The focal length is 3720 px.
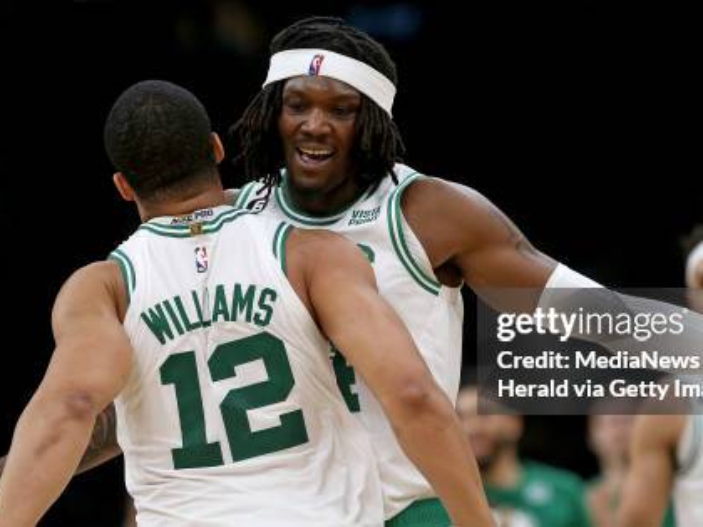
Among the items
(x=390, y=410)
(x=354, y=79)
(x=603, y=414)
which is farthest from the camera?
(x=603, y=414)

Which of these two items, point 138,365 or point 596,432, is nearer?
point 138,365

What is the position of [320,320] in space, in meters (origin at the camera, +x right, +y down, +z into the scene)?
(-0.07, 0.13, 8.37)

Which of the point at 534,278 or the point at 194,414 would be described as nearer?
the point at 194,414

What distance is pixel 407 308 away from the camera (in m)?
9.91

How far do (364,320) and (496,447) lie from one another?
10.6 metres

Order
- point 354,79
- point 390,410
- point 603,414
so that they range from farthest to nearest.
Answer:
point 603,414 > point 354,79 > point 390,410

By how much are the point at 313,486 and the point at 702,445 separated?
23.4ft

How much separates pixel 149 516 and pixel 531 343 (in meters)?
9.15

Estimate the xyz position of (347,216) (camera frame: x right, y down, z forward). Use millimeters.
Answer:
(-11, -127, 10047)

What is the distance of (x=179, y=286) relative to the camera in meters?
8.41

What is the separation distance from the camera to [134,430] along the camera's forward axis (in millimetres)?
8567

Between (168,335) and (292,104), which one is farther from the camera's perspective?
(292,104)

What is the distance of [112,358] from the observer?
8239 millimetres

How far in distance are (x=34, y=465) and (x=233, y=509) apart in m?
0.47

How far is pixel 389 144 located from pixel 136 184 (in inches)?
52.6

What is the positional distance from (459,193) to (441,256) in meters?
0.19

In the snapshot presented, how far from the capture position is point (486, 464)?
60.6ft

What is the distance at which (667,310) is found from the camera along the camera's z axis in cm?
1025

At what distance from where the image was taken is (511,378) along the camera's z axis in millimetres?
18275

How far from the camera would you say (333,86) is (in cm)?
993

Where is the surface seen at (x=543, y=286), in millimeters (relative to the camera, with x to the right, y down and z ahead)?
(526, 64, 10191)

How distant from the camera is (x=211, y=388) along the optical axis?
8394mm
